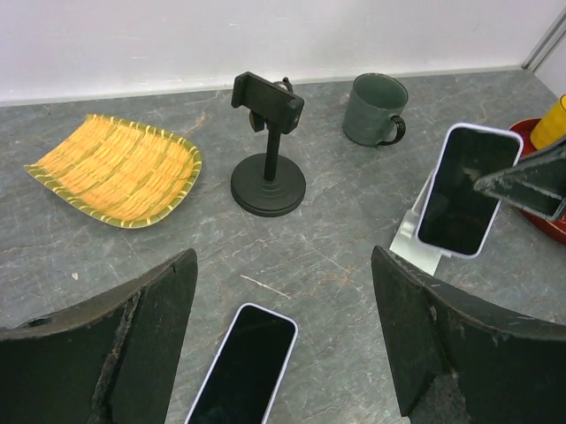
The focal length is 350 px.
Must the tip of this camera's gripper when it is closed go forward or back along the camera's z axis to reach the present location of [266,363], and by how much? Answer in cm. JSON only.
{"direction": "forward", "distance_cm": 22.8}

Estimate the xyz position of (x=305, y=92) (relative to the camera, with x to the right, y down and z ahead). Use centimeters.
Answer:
(3.3, -23.0, 65.8)

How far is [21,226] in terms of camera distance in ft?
1.46

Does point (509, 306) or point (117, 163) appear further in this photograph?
point (117, 163)

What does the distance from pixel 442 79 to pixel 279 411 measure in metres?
0.71

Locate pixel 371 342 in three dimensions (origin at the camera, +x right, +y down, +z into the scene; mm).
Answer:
(101, 155, 414)

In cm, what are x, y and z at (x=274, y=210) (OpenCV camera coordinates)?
(-1.9, -0.4, 48.8)

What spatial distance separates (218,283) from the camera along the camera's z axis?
0.43 metres

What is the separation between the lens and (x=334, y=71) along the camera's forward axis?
0.71 m

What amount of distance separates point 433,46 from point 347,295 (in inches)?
23.06

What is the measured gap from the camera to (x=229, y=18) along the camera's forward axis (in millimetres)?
568

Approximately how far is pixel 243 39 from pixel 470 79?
1.634ft

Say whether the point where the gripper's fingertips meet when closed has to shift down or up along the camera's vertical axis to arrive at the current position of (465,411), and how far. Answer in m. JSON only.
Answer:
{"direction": "down", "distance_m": 0.024}

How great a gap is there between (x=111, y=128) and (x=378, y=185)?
1.376 ft

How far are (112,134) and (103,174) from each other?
0.07 m

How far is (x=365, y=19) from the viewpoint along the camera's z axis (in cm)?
63.4

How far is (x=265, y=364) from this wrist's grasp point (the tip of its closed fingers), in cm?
27.1

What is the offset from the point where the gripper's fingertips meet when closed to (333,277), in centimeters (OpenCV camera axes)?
(6.2, 6.6, 30.5)

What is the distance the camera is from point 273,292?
434mm

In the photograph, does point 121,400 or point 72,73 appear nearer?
point 121,400

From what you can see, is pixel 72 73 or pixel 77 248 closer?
pixel 77 248

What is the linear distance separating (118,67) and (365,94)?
421 mm

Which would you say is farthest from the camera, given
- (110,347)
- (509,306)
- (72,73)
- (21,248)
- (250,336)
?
(72,73)

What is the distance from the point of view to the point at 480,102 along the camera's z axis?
70.7 centimetres

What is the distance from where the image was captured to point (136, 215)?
0.45 metres

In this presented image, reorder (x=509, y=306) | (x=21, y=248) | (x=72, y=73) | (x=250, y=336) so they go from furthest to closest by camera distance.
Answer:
1. (x=72, y=73)
2. (x=509, y=306)
3. (x=21, y=248)
4. (x=250, y=336)

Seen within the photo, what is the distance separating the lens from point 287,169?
0.53m
